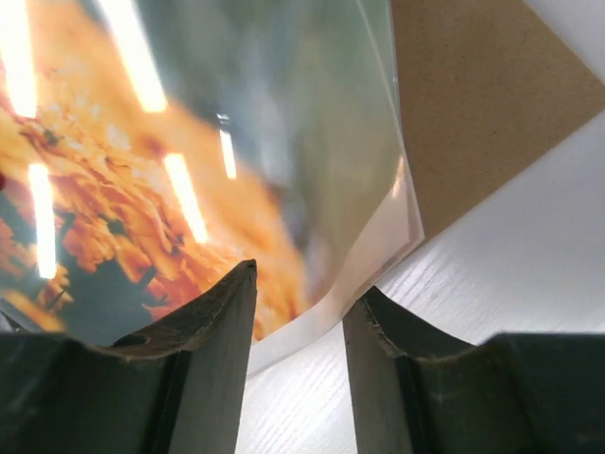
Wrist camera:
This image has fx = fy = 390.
Q: Depth reading at the spot at (168,417) (cm)? Tell me briefly.
A: The camera is 5.9 cm from the spot at (168,417).
Q: So is the spot at (264,258) further from the camera than 43 cm, would you say?
A: No.
Q: Need depth of the spot at (227,204) from the camera. Measure in cm. Tell me briefly.
A: The camera is 21.5 cm from the spot at (227,204).
